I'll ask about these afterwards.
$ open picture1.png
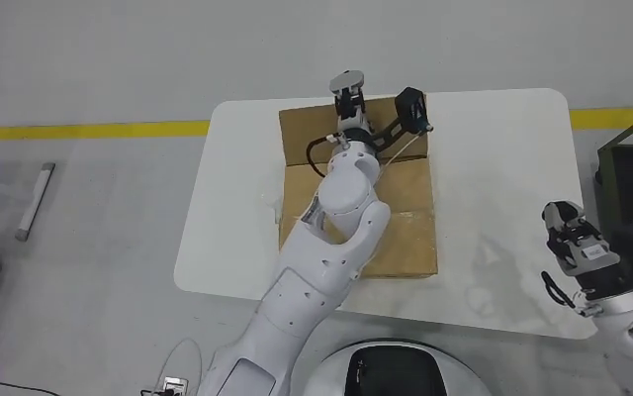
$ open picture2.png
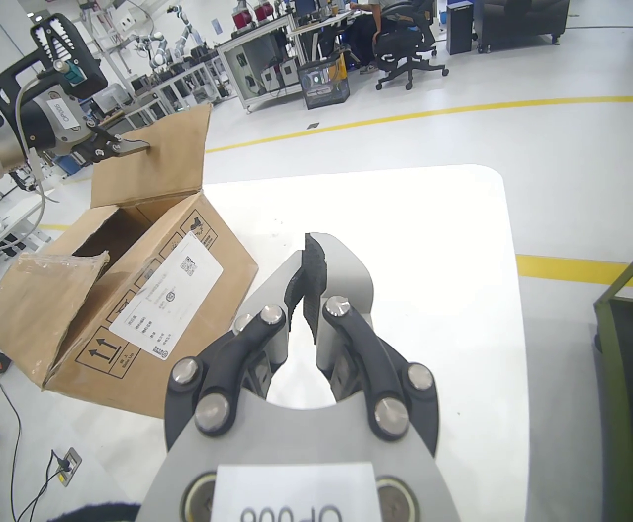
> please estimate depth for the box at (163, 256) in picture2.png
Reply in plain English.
About 24.4 cm.
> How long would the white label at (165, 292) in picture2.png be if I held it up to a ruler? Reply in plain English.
12.4 cm or so.
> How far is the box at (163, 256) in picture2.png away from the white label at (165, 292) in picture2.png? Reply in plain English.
My estimate is 3.7 cm.
